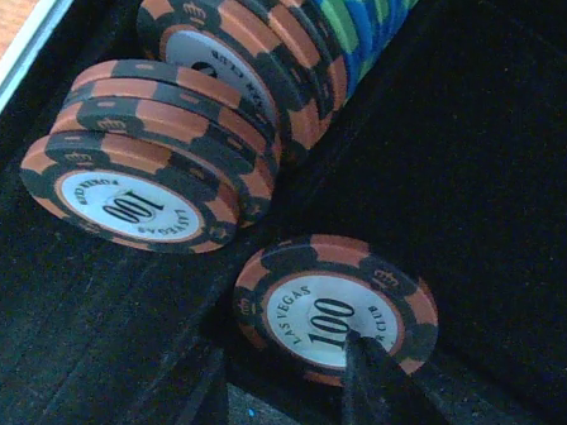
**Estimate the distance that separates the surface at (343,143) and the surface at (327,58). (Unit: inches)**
1.2 inches

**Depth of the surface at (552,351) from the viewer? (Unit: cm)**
11.0 centimeters

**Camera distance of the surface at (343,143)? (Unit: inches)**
4.2 inches

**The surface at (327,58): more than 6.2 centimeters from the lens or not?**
Yes

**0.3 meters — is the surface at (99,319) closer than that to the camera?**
Yes

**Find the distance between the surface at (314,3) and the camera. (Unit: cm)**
7.5 centimeters

